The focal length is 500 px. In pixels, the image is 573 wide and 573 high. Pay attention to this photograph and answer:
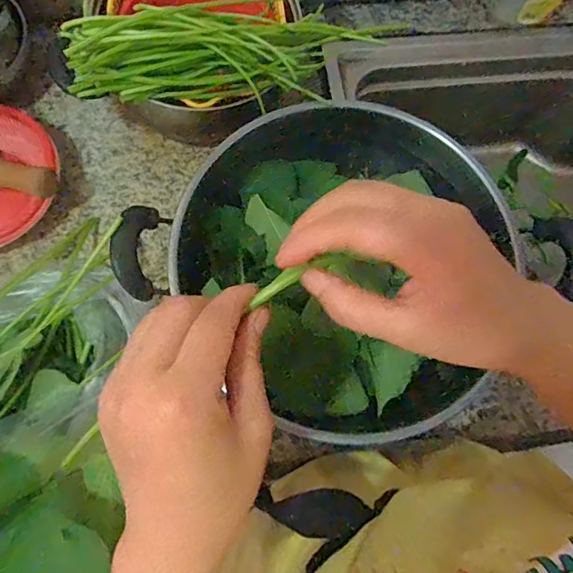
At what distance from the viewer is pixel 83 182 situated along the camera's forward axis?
58.9 centimetres

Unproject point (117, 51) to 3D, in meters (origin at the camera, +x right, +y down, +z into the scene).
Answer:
(-0.166, -0.231, 0.454)

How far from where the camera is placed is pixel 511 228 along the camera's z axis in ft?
1.643

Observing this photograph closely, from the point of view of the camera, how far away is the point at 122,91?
1.555ft

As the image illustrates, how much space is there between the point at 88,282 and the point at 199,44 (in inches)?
10.63

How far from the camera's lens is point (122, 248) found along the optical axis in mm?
438

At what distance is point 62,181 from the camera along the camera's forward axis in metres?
0.584

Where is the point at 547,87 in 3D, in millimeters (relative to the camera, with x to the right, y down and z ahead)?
(438, -343, 848)

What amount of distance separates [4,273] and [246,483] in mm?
458

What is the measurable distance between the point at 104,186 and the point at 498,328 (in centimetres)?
48.7

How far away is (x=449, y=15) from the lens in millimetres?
741

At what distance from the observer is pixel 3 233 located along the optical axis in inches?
21.50

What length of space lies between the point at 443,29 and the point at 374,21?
4.67 inches

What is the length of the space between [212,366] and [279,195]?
1.259 feet

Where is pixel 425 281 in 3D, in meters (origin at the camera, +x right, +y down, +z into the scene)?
(0.060, -0.004, 0.227)

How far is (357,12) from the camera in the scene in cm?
69.6

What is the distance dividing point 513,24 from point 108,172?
622 mm

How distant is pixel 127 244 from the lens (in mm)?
441
